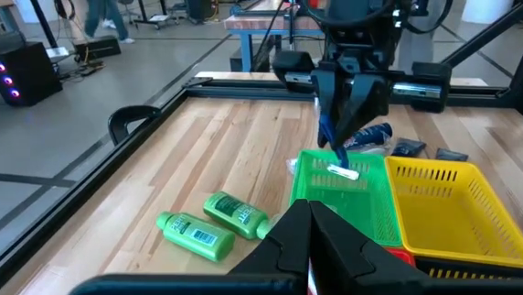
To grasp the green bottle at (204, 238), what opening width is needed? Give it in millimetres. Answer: 34 mm
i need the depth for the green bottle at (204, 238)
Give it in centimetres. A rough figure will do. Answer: 33 cm
